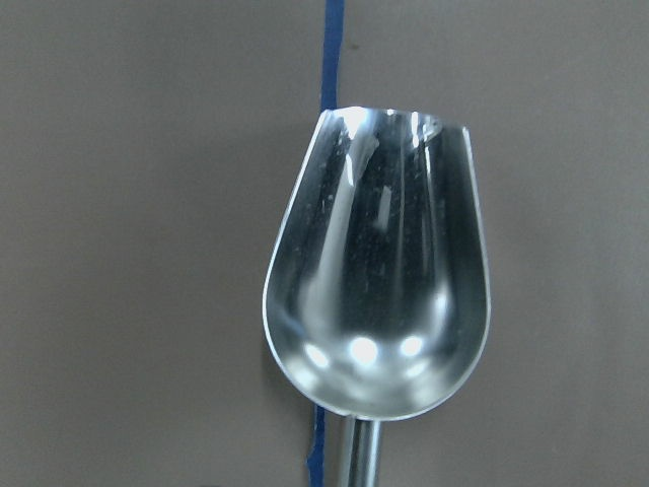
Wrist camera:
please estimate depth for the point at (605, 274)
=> From where the picture was taken, the point at (605, 274) is about 24.2 centimeters away.
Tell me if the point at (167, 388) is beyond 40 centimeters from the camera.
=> No.
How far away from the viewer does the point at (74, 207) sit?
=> From where the picture was taken, the point at (74, 207) is about 25.5 centimeters away.
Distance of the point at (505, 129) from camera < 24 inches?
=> Yes.
